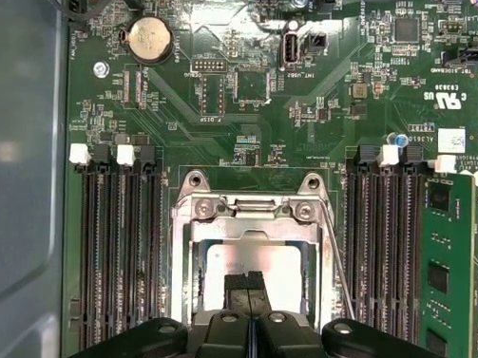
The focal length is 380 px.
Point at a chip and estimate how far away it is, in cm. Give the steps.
Position in the image: (406, 27)
Edges: (394, 30), (418, 30)
Apparent size = 418 - 394 = 24 px
Physical size ≈ 1.1 cm
Distance from the camera = focal length × physical size / apparent size = 380 × 1.1 / 24 = 17.4 cm
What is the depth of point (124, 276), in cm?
17.7
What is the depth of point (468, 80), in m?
0.18
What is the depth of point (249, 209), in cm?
17.3
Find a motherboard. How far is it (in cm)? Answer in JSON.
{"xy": [249, 115], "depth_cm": 18.0}
